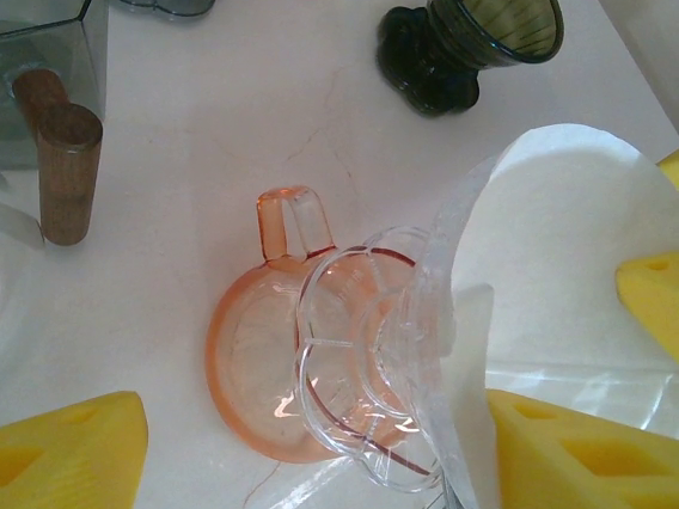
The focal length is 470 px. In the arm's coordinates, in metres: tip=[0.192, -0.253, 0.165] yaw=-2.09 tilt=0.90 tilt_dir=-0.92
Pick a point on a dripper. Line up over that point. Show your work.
Dripper: pixel (374, 348)
Spot straight below the gripper: (165, 415)
Gap right in the image ≈ 0.051 m
Gap up in the image ≈ 0.022 m
Image right, in the arm's axes = (cos(yaw), sin(yaw)) = (cos(-2.09), sin(-2.09)) = (-0.496, -0.868)
Image up, in the arm's axes = (-sin(yaw), cos(yaw)) = (0.868, -0.496)
Move = gap right × image right + gap up × image up = 0.051 × (-0.496, -0.868) + 0.022 × (0.868, -0.496) = (-0.006, -0.055) m
New position = tip + move = (0.192, -0.253) + (-0.006, -0.055) = (0.186, -0.308) m
Length of the move = √((-0.006)² + (-0.055)²) = 0.055 m
Lined up already (within 0.02 m)? 0.055 ≥ 0.02, so no
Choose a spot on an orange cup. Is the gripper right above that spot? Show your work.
Orange cup: pixel (243, 360)
Spot straight below the gripper: (165, 415)
Gap right in the image ≈ 0.037 m
Gap up in the image ≈ 0.027 m
Image right, in the arm's axes = (cos(yaw), sin(yaw)) = (cos(-2.09), sin(-2.09)) = (-0.496, -0.868)
Image up, in the arm's axes = (-sin(yaw), cos(yaw)) = (0.868, -0.496)
Move = gap right × image right + gap up × image up = 0.037 × (-0.496, -0.868) + 0.027 × (0.868, -0.496) = (0.005, -0.046) m
New position = tip + move = (0.192, -0.253) + (0.005, -0.046) = (0.197, -0.299) m
Length of the move = √(0.005² + (-0.046)²) = 0.046 m
Lined up (within 0.02 m)? 0.046 ≥ 0.02, so no
